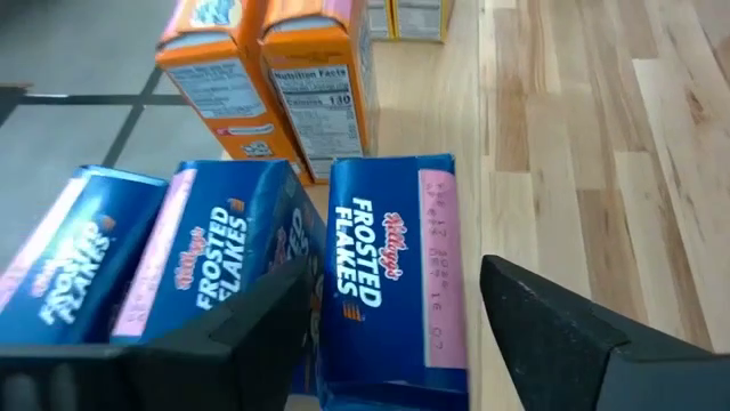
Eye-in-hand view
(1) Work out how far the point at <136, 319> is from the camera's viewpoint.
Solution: 10.3 cm
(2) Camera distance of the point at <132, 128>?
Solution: 181.2 cm
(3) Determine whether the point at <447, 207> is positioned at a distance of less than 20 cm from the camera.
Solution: yep
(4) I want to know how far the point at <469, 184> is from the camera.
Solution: 24.8 cm
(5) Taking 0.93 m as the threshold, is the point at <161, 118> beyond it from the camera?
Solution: yep
